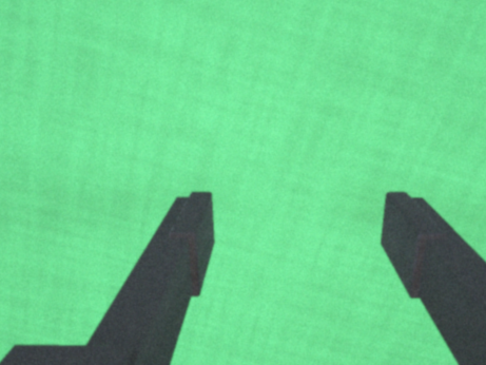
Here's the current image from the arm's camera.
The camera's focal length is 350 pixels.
To aim at point <81, 151>, where should the TCP go, across and up or down? Round it. Tell me briefly.
About 4 inches left and 0 inches up.
Along the approach axis only, how far from the fingertips to point <290, 362>? Round it. Tell me briefly.
Close to 2 inches.
What forward advance puts the fingertips level with point <81, 151>? Round it. Tell me briefly.
Looks like 2 inches.
vertical offset of point <290, 362> from the tool axis in the gripper frame? Round it. Answer in a sentence.
Offset is 5 inches down.
